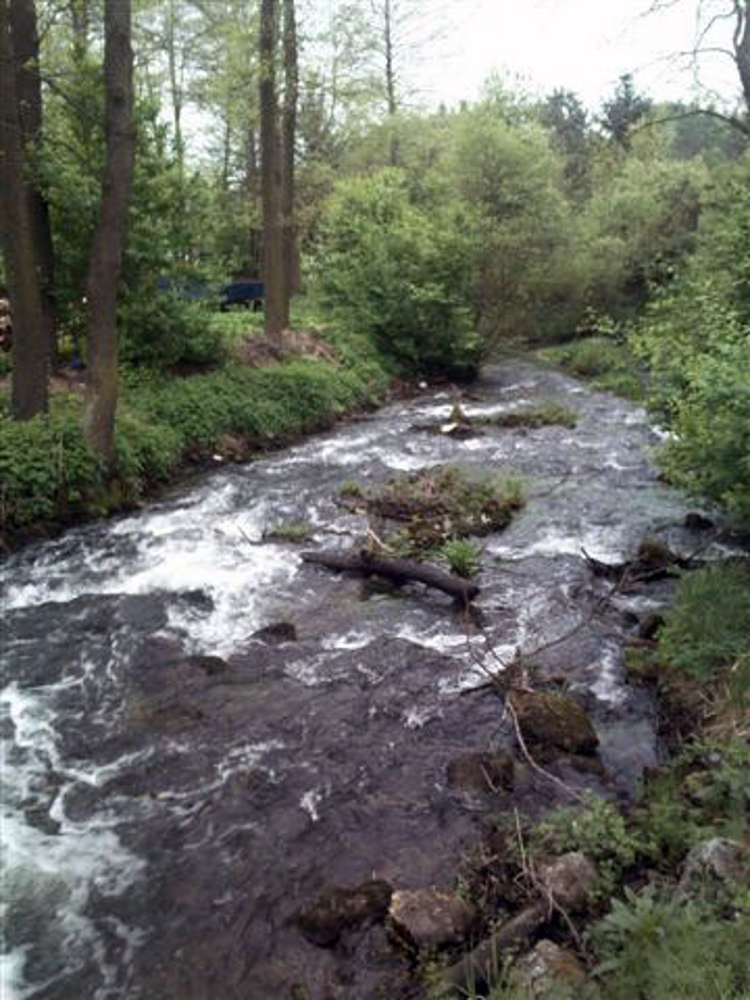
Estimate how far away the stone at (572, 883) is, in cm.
370.3
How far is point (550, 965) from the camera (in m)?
3.129
